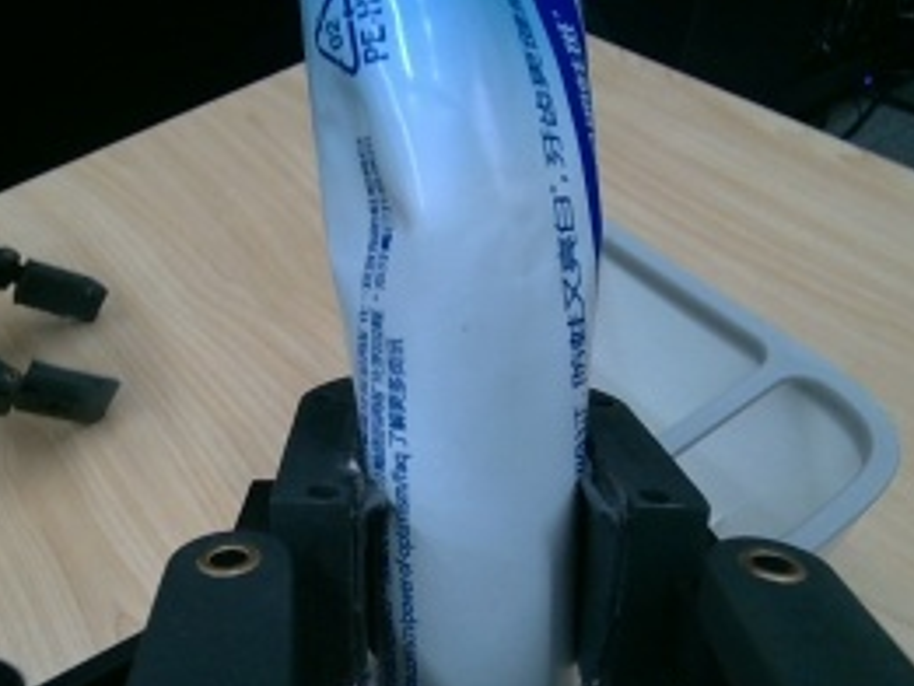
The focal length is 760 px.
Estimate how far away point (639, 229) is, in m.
0.40
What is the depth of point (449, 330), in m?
0.08
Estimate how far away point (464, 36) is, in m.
0.08
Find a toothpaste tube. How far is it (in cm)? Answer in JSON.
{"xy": [449, 92], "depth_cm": 7.6}
